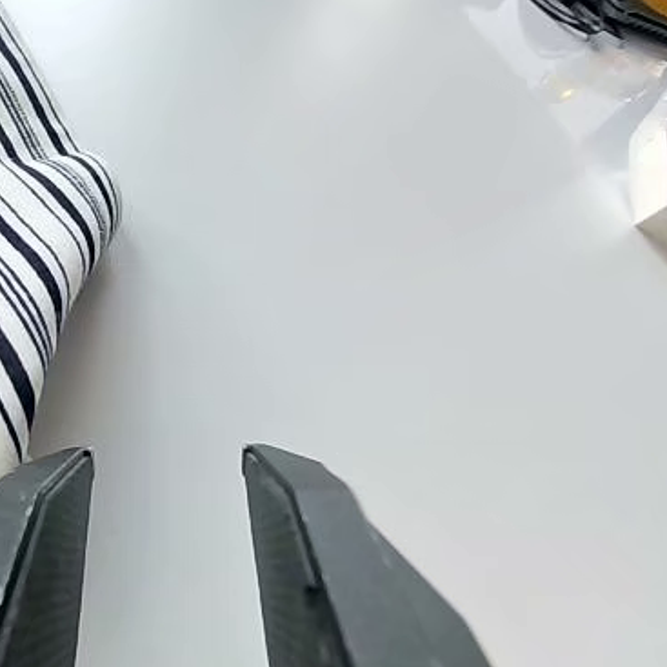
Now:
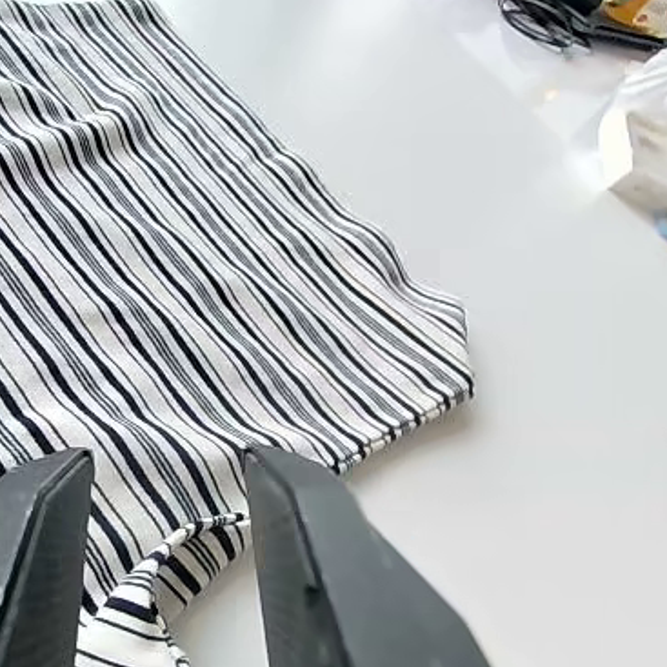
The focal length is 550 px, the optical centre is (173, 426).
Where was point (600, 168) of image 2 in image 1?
[626, 195]
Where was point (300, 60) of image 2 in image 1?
[234, 11]
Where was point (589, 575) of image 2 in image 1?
out of view
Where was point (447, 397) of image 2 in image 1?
hidden
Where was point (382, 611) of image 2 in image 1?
on the gripper
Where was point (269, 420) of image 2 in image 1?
out of view
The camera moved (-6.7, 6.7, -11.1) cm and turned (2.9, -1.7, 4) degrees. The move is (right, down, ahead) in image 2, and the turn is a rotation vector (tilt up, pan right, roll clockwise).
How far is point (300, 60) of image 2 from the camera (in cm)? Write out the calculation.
In image 1: (234, 11)
Lens distortion: small
With the camera's turn undone = (234, 11) rotated by (-2.9, 1.7, -4) degrees = (221, 48)
Disparity in x = 221 − 300 = -79 px
Pixels from centre = 221 − 173 = 48 px
Depth = (focal length × move right − pixels from centre × move ahead) ÷ disparity = (550 × (-6.7) − 48 × (-11.1)) ÷ (-79) = (-3685 − (-532.8)) ÷ (-79) = -3152.2 ÷ (-79) = 39.9 cm
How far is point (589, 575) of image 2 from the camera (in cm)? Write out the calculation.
In image 1: out of view, so can't triangulate
Depth by eye ≈ 23.5 cm
